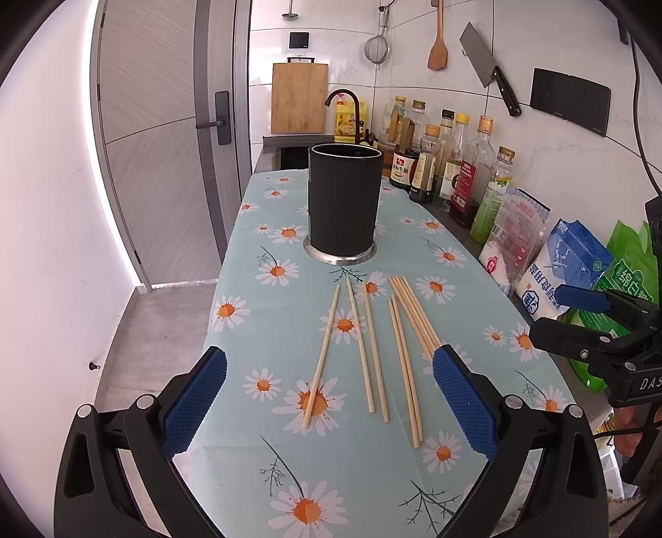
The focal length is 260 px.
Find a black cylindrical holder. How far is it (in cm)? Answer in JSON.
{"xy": [346, 172], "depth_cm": 30.4}
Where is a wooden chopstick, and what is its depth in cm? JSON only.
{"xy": [332, 313], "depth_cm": 30.9}
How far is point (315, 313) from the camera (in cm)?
31.0
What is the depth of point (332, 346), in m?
0.274
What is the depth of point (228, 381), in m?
0.230
